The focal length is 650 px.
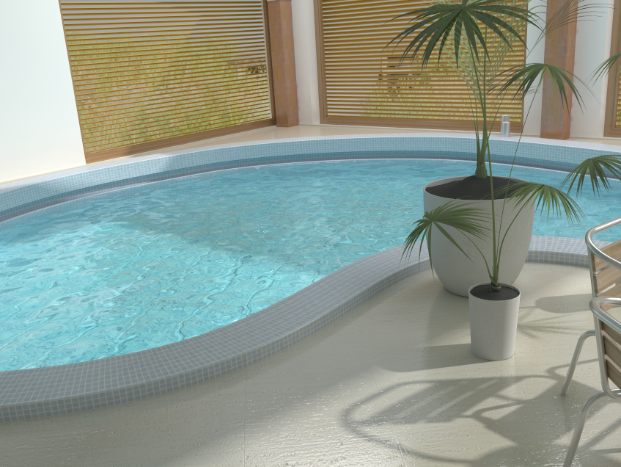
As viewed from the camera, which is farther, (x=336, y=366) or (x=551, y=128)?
(x=551, y=128)

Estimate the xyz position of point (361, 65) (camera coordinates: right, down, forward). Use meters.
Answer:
(0.90, -2.97, 11.61)

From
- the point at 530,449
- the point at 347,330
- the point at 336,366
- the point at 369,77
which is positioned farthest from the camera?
the point at 369,77

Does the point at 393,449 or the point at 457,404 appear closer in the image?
the point at 393,449

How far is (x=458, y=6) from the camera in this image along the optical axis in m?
2.66

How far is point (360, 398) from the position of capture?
2.93 metres

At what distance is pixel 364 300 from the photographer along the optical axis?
13.1ft

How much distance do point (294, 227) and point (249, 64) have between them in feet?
36.1

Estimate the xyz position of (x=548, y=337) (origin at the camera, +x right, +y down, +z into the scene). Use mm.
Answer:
(1248, 544, 3400)

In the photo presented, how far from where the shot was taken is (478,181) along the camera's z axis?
12.6 ft

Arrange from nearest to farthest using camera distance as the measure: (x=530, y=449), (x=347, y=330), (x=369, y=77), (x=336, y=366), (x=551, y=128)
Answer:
(x=530, y=449), (x=336, y=366), (x=347, y=330), (x=551, y=128), (x=369, y=77)

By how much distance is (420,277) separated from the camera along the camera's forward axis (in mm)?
4331

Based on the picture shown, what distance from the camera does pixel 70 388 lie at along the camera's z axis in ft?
9.91

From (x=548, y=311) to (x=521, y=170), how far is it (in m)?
5.13

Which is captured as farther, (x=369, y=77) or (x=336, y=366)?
(x=369, y=77)

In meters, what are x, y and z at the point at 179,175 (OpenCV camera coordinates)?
(-1.92, -0.85, 9.51)

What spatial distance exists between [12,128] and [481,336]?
7.30 m

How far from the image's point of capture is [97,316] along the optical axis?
184 inches

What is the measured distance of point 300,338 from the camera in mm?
3527

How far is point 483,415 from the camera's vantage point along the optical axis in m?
2.74

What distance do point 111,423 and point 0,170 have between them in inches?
259

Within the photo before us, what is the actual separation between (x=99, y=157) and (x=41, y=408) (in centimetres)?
724

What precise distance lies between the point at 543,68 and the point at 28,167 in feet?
24.6
